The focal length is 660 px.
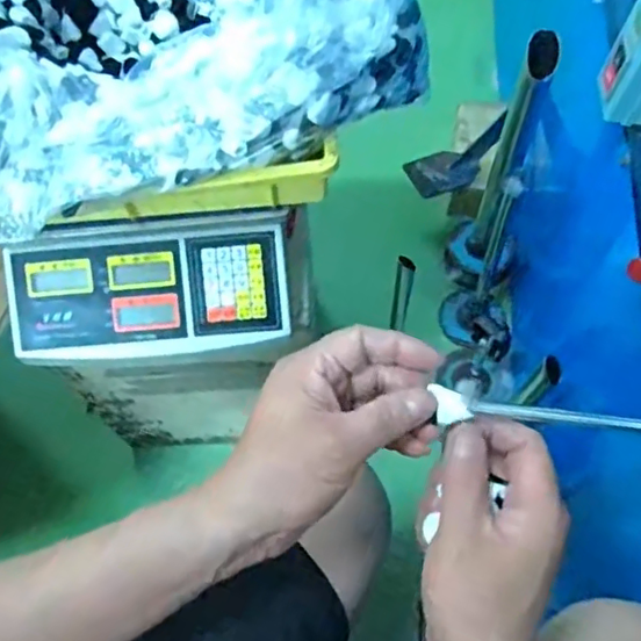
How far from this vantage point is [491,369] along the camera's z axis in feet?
3.333

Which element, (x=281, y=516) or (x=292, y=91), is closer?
(x=281, y=516)

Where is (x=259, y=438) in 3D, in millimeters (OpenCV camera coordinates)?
(-32, 60, 343)

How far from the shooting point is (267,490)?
333 millimetres

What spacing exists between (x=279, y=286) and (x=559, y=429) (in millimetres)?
440

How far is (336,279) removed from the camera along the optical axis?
3.747 ft

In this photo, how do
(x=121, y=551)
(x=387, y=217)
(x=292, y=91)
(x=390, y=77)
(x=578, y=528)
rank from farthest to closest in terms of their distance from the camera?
1. (x=387, y=217)
2. (x=578, y=528)
3. (x=390, y=77)
4. (x=292, y=91)
5. (x=121, y=551)

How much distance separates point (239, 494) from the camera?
1.095 feet

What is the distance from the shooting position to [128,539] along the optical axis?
325 millimetres

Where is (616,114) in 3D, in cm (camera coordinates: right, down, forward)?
(26.1, -18.4, 59.2)

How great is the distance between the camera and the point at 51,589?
325 millimetres

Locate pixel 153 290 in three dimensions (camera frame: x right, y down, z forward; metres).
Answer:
(-0.154, -0.028, 0.600)

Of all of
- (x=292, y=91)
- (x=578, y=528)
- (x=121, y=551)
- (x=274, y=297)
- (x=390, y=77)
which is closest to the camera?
(x=121, y=551)

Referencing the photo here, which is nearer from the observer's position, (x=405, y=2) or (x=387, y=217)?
(x=405, y=2)

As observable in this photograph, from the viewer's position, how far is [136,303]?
0.603 metres

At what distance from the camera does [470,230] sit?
3.504 ft

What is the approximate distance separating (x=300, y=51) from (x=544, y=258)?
0.643 meters

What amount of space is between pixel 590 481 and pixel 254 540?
0.604 meters

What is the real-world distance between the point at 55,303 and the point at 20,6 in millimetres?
255

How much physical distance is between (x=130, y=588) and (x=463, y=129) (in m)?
0.985

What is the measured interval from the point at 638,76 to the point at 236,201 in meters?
0.352

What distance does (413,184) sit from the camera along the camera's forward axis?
3.592 ft
